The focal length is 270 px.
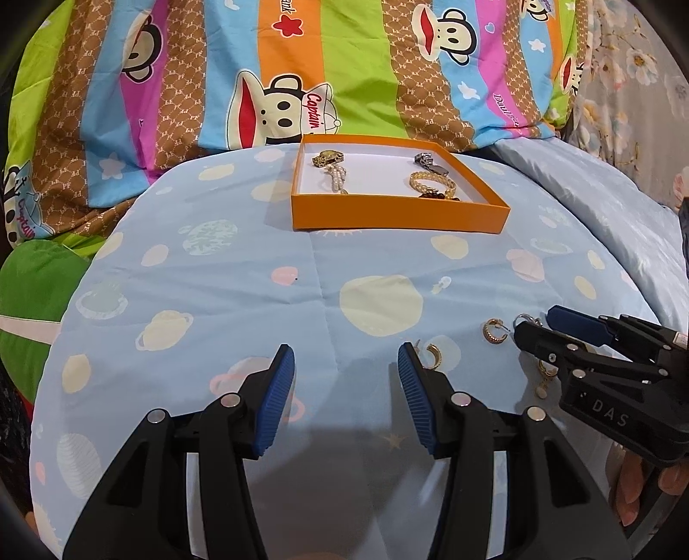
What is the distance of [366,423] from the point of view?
0.12 metres

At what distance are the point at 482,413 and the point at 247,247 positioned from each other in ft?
0.64

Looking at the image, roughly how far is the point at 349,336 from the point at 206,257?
131mm

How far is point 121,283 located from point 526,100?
986 millimetres

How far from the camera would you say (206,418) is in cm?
6.4

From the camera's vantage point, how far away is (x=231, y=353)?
138 mm

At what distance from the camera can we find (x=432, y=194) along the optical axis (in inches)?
10.74

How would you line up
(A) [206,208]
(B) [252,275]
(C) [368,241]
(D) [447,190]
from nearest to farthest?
(B) [252,275] < (C) [368,241] < (A) [206,208] < (D) [447,190]

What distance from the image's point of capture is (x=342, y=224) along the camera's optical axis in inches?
8.51

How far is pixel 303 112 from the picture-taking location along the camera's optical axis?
41.8 centimetres

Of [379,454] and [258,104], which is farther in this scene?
[258,104]

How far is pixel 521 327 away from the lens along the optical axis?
141 millimetres

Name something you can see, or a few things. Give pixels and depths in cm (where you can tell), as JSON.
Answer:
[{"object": "striped cartoon-monkey quilt", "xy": [345, 73], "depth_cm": 40.6}, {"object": "hoop earring", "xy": [436, 354]}, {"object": "green cushion", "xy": [35, 293]}, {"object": "orange box", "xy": [396, 218], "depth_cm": 21.7}]

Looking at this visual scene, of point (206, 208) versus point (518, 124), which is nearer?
point (206, 208)

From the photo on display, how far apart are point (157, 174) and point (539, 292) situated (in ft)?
2.07

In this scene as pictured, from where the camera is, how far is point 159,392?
0.375ft

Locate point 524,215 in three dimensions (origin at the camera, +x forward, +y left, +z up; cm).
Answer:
(27.7, -23.3, 8.4)

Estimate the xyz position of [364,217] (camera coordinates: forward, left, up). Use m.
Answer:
(0.213, -0.017, 0.052)
